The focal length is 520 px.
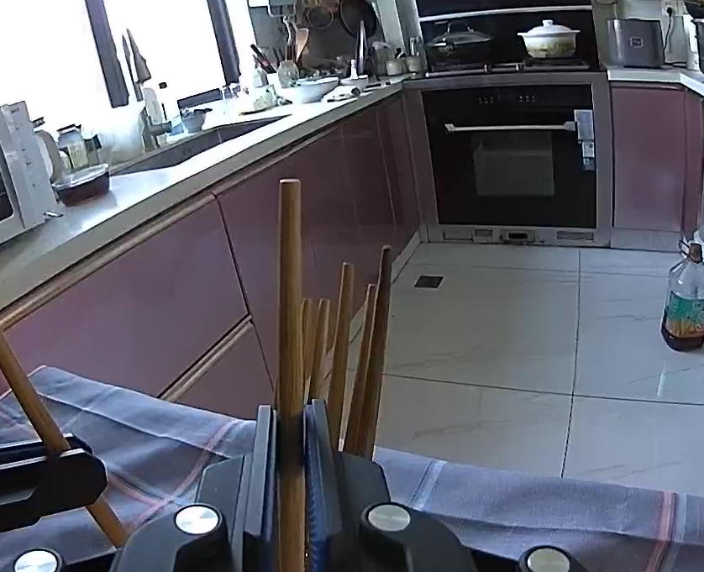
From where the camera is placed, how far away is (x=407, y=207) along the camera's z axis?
2.318 m

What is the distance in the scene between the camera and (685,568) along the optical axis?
0.223 meters

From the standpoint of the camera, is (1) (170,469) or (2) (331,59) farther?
(2) (331,59)

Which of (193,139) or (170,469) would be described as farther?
(193,139)

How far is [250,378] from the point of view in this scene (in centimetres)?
123.7

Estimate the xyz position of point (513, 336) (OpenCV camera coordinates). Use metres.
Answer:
(0.564, 0.171, 1.727)

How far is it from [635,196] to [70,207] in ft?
6.974

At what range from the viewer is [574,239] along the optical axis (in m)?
2.217

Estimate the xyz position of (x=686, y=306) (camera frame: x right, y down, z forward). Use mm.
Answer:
(1079, 61, 1399)

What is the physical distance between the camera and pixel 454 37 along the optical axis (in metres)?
2.146

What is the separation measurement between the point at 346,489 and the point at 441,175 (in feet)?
7.706

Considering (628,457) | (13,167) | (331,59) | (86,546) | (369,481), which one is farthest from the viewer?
(331,59)

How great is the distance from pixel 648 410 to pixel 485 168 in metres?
1.326

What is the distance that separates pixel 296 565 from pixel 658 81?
2238 millimetres

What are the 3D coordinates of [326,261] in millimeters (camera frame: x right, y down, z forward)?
(-80, -76, 1621)

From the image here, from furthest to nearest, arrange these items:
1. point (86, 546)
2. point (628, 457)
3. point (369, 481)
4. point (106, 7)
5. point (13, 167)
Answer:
point (106, 7) → point (628, 457) → point (13, 167) → point (86, 546) → point (369, 481)

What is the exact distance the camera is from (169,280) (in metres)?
0.970

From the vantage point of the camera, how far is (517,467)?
1220mm

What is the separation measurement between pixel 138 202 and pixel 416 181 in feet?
5.571

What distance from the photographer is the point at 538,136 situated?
6.784 feet

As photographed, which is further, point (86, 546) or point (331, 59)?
point (331, 59)

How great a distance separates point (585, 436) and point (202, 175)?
116.9 centimetres

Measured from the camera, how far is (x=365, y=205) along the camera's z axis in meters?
1.883
